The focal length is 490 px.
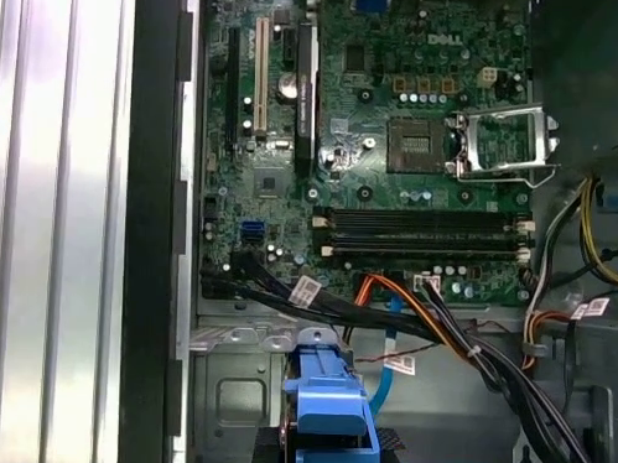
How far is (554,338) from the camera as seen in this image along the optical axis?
12.82 inches

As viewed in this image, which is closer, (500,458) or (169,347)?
(169,347)

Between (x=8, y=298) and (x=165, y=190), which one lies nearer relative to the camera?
(x=165, y=190)

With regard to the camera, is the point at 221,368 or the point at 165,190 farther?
the point at 221,368

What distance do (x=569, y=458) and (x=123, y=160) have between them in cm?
36.4

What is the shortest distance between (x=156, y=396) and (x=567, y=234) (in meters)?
0.327

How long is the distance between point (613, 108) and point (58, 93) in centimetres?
39.5

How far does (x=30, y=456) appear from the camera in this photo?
1.158 ft

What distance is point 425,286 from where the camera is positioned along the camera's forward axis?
338 mm

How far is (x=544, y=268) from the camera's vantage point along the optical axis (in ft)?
1.202

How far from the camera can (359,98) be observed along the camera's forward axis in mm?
384

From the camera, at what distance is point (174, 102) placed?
0.700 feet

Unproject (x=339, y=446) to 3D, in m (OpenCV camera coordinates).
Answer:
(0.008, 0.057, 0.126)

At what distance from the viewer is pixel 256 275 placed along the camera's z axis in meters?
0.307

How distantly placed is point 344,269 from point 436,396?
123 mm

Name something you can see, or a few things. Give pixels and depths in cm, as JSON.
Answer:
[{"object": "blue carrier", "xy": [332, 448], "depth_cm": 12.4}]

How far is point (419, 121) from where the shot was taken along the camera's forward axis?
1.250ft

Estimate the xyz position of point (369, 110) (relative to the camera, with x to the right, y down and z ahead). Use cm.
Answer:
(4.6, -9.2, 38.3)
